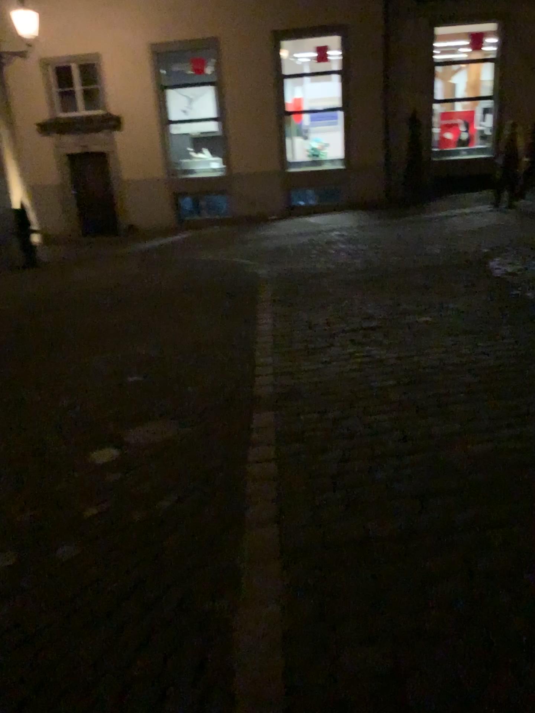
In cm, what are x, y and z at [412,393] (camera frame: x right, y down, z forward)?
(87, 26, 353)

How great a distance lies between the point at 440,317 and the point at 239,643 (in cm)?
360

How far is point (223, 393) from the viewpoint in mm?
3912

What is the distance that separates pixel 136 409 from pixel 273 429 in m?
0.98

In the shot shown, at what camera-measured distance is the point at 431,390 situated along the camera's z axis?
11.6 feet

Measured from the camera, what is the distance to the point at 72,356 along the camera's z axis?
16.2 feet

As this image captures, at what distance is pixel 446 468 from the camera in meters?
2.66

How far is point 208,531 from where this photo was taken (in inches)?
95.3

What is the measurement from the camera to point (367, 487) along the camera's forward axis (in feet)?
8.54

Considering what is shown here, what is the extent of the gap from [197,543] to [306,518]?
0.45 m

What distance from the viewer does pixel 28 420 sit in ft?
12.1

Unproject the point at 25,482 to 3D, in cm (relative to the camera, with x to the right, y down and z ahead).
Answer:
(-118, 65, 290)

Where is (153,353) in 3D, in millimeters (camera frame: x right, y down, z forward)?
(-923, 41, 4859)

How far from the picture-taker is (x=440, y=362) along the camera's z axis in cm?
394

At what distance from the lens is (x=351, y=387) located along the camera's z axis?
373 cm

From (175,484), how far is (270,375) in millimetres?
1447
